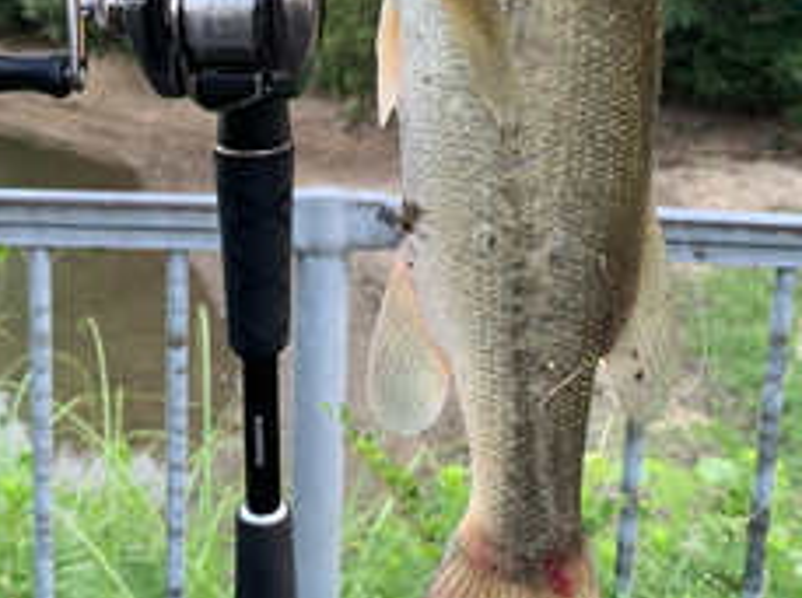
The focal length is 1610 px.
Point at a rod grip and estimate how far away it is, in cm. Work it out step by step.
Pixel: (257, 225)
Opposite edges: (257, 103), (257, 358)
Size in the image = 358 - 103 = 255 px
Actual size ≈ 9.0 cm
Depth = focal length * actual size / size in the image = 1610 * 9.0 / 255 = 56.8 cm
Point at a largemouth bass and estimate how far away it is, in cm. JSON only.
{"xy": [527, 103], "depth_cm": 55.3}
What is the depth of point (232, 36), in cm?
48.8
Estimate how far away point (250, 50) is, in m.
0.491
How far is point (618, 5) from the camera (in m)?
0.551
